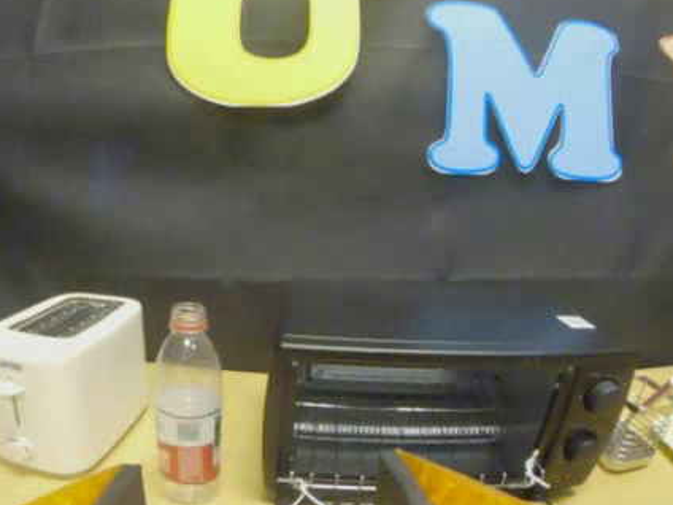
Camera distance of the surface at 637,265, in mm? 836 mm
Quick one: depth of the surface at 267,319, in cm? 80.7 cm
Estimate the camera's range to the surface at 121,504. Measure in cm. 11.2 cm
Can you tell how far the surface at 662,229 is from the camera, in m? 0.830 m
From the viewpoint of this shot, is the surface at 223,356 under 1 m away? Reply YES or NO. YES
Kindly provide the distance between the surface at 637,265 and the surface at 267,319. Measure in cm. 68.8 cm
